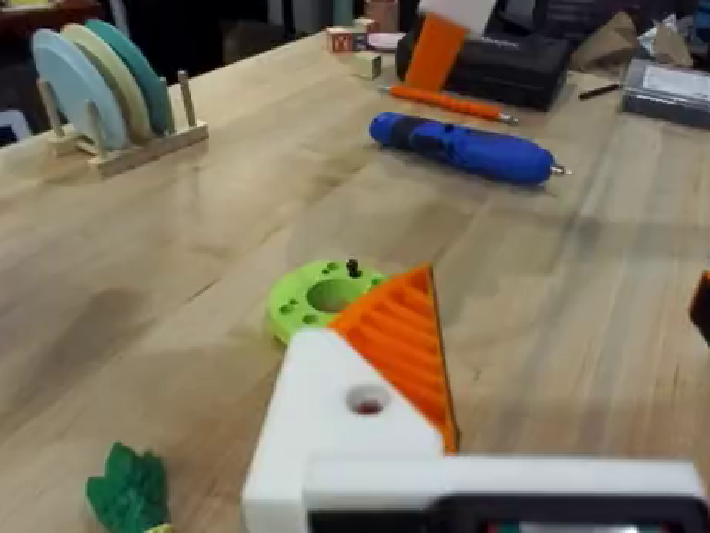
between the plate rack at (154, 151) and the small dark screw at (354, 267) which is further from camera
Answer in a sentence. The plate rack is the farther one.
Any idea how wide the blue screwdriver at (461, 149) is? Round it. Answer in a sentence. I'd put it at 5 cm.
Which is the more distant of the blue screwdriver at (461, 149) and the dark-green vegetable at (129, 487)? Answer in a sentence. The blue screwdriver is the more distant one.
